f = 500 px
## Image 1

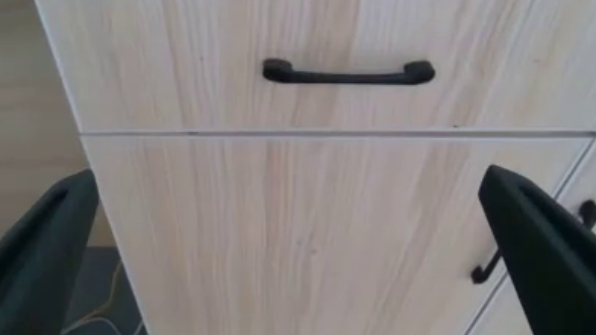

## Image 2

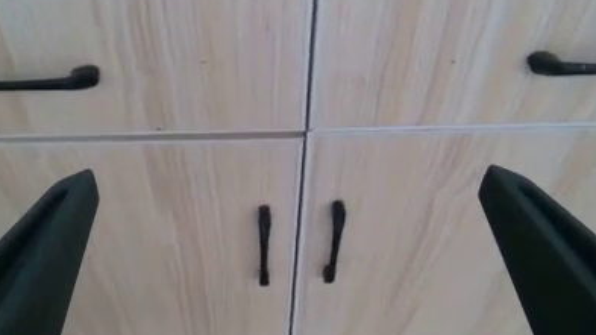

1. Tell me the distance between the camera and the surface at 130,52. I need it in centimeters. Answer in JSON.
{"value_cm": 34.4}
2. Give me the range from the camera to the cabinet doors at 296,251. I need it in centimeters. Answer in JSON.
{"value_cm": 55.6}
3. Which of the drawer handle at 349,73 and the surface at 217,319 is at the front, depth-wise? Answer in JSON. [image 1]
{"value": "drawer handle at 349,73"}
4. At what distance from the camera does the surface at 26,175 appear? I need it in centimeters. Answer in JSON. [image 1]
{"value_cm": 118.7}
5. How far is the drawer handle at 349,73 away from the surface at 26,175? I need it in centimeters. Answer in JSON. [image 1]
{"value_cm": 108.8}
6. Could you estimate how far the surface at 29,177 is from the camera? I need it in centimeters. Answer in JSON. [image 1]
{"value_cm": 119.5}
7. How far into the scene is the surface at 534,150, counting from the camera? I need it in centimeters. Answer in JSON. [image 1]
{"value_cm": 46.6}
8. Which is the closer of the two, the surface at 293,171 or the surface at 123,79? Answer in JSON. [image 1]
{"value": "surface at 123,79"}
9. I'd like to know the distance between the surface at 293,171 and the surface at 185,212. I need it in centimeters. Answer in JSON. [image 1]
{"value_cm": 12.5}
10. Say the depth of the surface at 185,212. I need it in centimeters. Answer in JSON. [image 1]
{"value_cm": 50.0}
